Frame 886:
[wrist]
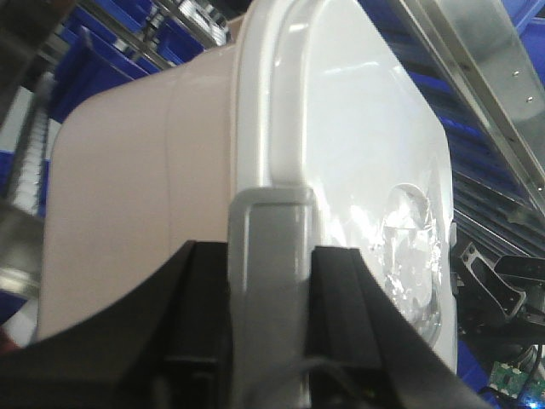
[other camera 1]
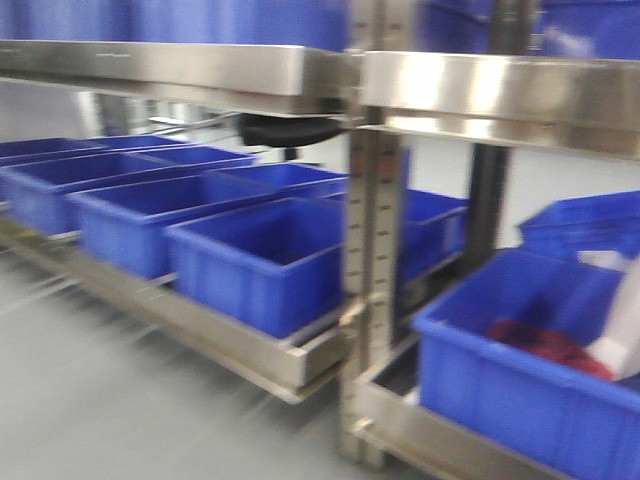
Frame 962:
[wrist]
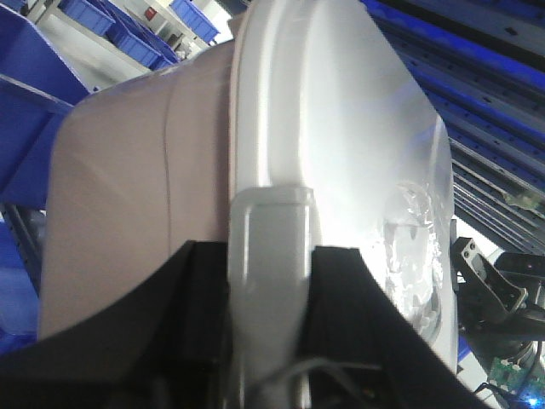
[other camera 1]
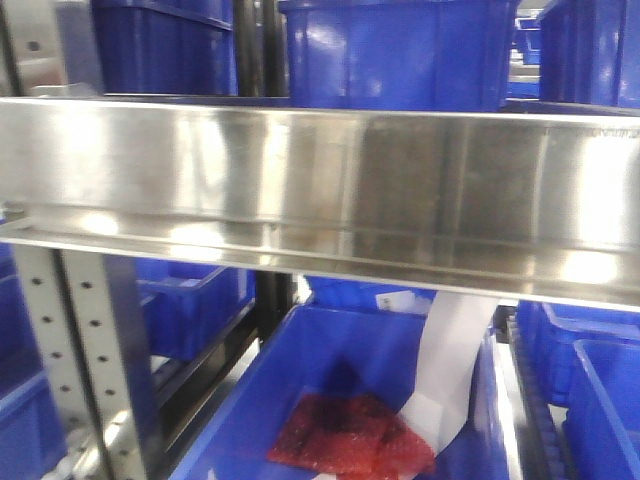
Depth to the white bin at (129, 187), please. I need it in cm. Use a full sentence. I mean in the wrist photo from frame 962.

The depth of the white bin at (129, 187) is 15.5 cm.

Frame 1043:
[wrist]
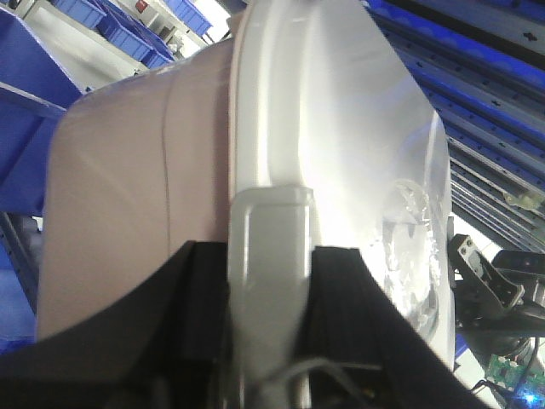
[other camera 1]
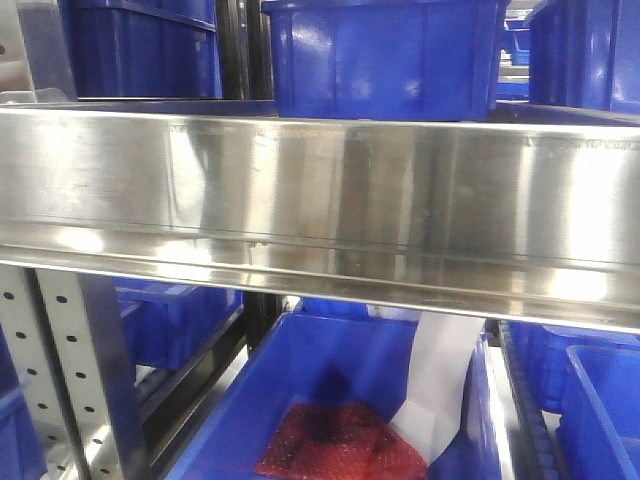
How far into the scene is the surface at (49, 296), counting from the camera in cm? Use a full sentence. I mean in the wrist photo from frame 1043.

The surface at (49, 296) is at a depth of 16.9 cm.

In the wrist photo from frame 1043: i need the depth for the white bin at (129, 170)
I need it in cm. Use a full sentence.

The distance from the camera to the white bin at (129, 170) comes out to 14.7 cm.

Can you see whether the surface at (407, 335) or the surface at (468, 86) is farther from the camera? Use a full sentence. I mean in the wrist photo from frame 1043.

Between the surface at (407, 335) and the surface at (468, 86), the greater distance from the camera belongs to the surface at (468, 86).

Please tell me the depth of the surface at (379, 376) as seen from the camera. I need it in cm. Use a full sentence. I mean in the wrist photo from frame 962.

The surface at (379, 376) is at a depth of 6.6 cm.

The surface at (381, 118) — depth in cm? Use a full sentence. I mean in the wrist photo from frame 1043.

Measured from the camera, the surface at (381, 118) is 18.7 cm away.

